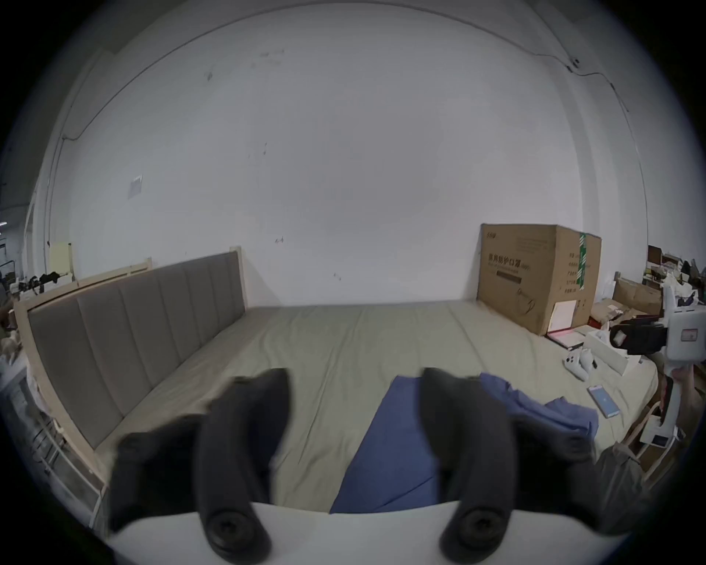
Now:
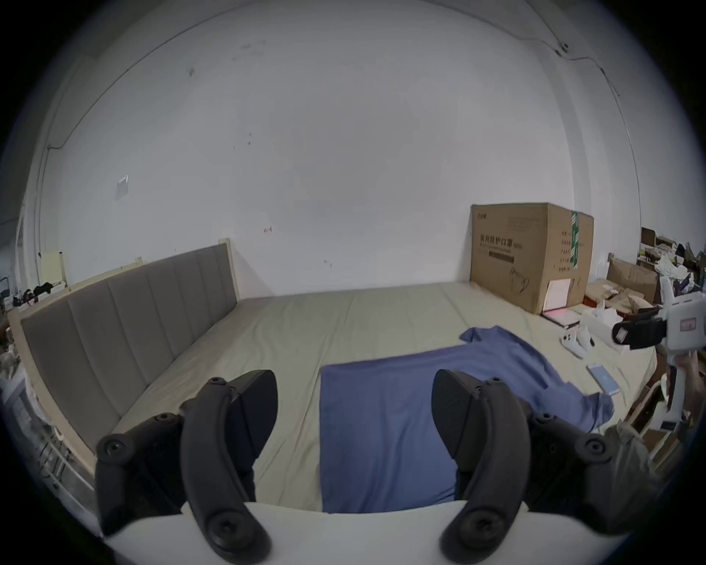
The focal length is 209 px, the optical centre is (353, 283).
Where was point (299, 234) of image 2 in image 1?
[310, 246]
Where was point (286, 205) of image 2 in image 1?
[299, 217]
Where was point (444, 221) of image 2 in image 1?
[454, 240]
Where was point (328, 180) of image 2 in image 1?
[341, 194]
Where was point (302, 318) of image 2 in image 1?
[309, 331]
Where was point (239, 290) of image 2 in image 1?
[248, 299]
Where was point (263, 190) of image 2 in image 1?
[277, 201]
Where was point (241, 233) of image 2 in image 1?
[252, 242]
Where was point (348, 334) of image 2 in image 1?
[355, 350]
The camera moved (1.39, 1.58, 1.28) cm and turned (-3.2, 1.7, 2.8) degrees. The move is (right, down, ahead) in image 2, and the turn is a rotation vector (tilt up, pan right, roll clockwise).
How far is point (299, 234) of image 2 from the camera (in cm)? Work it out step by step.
In image 1: (310, 246)
Lens distortion: small
With the camera's turn undone = (310, 246) rotated by (3.2, -1.7, -2.8) degrees = (301, 236)
Parallax in x = 301 - 299 = 2 px, too small to triangulate
Depth ≈ 112.6 cm
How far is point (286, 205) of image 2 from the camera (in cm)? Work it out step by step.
In image 1: (299, 217)
Lens distortion: small
With the camera's turn undone = (299, 217) rotated by (3.2, -1.7, -2.8) degrees = (288, 206)
Parallax in x = 288 - 286 = 2 px, too small to triangulate
Depth ≈ 107.6 cm
